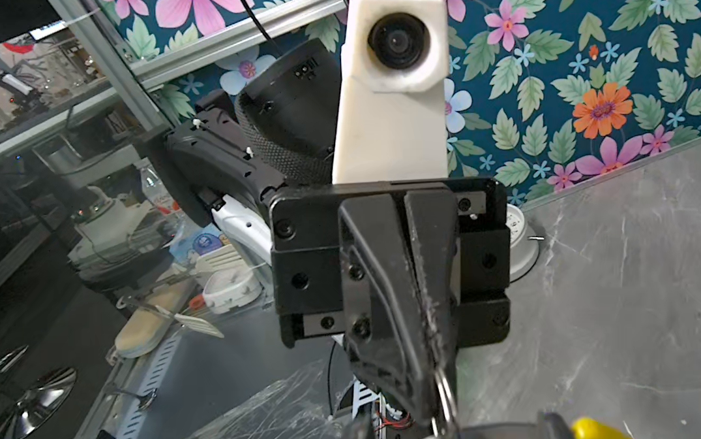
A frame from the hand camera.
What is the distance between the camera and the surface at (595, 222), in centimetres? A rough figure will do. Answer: ~59 cm
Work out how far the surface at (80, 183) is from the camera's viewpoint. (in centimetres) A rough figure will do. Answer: ~86 cm
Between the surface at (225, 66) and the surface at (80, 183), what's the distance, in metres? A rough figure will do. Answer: ~0.35 m
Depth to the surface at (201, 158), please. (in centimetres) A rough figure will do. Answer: ~41 cm
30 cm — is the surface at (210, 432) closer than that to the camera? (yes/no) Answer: No
